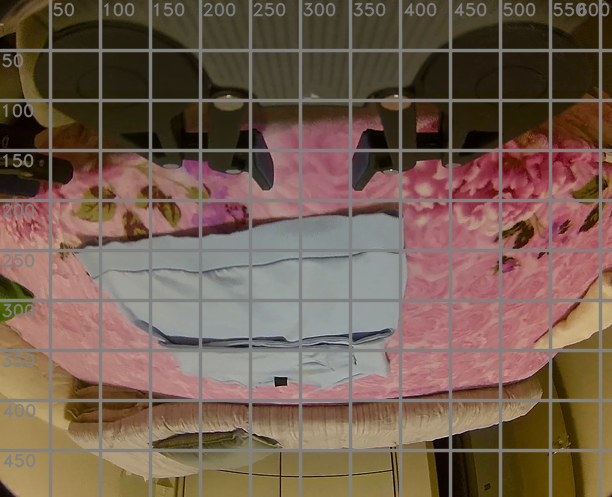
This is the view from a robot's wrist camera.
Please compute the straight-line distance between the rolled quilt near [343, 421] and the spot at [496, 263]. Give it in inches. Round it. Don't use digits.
Twenty-seven inches
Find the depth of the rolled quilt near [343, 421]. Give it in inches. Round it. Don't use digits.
Thirty-one inches
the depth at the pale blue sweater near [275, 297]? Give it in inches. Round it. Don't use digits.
Fifteen inches
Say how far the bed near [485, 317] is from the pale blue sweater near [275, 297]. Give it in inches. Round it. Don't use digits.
Sixteen inches
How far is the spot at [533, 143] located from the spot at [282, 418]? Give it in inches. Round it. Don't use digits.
Thirty-seven inches
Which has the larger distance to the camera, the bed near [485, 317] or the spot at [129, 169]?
The bed near [485, 317]
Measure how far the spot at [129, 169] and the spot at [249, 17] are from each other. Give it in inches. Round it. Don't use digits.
Eleven inches
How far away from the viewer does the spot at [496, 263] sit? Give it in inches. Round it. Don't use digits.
Fourteen inches
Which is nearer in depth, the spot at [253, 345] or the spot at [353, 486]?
The spot at [253, 345]
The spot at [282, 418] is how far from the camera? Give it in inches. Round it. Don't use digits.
Thirty-one inches
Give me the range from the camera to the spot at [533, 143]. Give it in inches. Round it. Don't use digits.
Nine inches
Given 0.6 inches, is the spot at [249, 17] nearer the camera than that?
No
